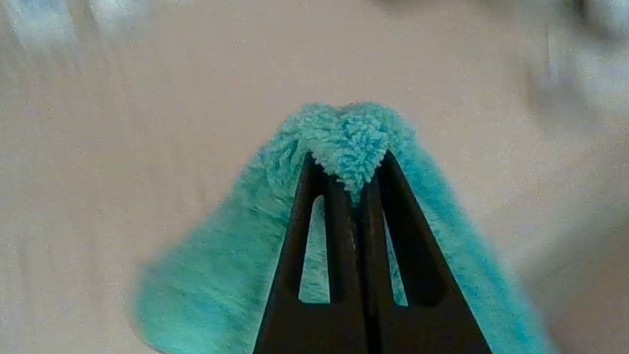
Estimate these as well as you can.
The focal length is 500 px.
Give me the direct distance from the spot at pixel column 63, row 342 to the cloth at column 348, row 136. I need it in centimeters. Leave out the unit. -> 31.2
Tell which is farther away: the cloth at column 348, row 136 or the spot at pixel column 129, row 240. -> spot at pixel column 129, row 240
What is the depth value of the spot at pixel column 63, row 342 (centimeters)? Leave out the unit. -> 33.9
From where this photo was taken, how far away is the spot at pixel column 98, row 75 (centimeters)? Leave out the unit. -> 54.1
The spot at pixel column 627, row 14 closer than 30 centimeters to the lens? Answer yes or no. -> no
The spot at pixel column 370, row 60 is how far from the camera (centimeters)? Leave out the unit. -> 57.8
